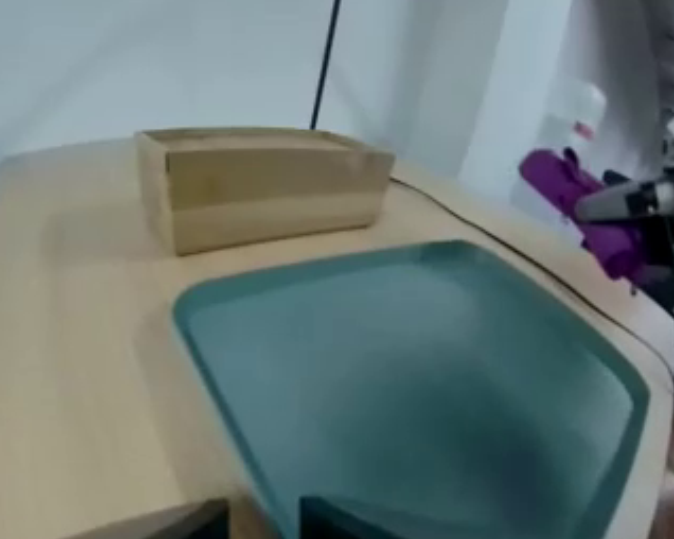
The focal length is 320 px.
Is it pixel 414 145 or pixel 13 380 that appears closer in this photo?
pixel 13 380

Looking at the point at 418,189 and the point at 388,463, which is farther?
the point at 418,189

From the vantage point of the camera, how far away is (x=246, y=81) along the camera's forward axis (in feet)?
2.668

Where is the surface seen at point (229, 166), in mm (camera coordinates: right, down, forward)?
(-75, -79, 230)

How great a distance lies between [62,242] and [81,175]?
0.237 m

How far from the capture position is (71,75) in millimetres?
516

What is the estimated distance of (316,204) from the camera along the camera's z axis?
11.87 inches

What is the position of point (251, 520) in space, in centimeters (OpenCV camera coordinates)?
(-2.7, 9.2, 9.1)

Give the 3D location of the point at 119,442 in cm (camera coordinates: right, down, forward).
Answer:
(-8.8, 7.1, 9.8)

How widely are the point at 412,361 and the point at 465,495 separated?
87mm

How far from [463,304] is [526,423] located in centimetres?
12.1

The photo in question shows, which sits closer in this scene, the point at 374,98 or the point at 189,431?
the point at 189,431

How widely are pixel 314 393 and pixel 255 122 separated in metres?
0.901

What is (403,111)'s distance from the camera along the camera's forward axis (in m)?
1.122

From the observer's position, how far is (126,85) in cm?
61.5

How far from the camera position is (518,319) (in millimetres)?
297

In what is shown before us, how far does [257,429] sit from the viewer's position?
12.6 cm

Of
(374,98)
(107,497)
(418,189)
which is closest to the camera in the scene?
(107,497)

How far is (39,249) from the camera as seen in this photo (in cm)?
19.8

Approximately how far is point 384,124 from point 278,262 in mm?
992

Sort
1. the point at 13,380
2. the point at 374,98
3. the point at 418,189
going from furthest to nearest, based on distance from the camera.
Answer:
the point at 374,98
the point at 418,189
the point at 13,380

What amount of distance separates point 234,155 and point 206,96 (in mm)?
694

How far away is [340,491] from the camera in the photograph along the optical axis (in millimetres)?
115
